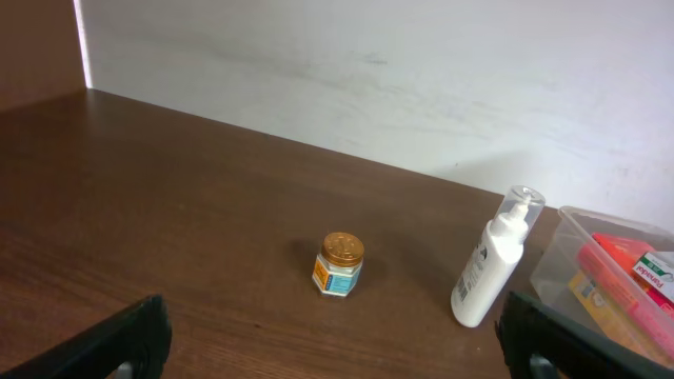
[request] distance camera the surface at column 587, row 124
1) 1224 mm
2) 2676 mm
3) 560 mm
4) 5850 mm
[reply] 3
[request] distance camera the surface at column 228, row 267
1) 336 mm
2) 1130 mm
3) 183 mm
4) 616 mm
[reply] 1
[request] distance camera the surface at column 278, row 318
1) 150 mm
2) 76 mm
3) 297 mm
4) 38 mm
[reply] 3
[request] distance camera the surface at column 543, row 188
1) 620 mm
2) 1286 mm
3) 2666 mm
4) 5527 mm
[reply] 1
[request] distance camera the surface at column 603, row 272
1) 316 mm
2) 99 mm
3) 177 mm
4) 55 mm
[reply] 1
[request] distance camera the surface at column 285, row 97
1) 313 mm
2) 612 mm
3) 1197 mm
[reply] 2
